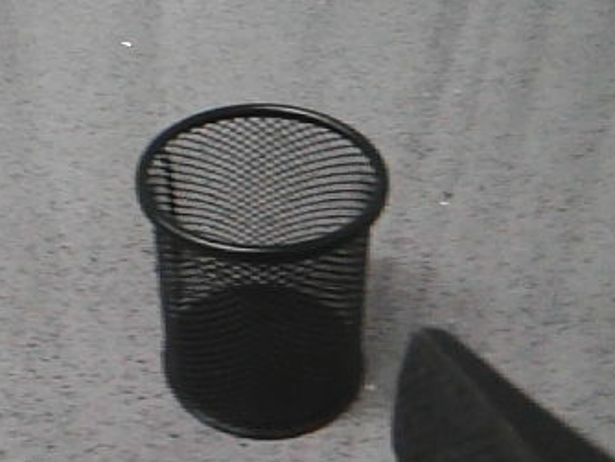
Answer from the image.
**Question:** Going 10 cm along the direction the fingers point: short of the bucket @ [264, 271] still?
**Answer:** Yep

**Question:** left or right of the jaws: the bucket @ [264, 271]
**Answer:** Right

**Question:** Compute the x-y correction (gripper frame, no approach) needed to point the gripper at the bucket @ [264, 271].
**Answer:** Right by 2.5 cm; down by 6.9 cm

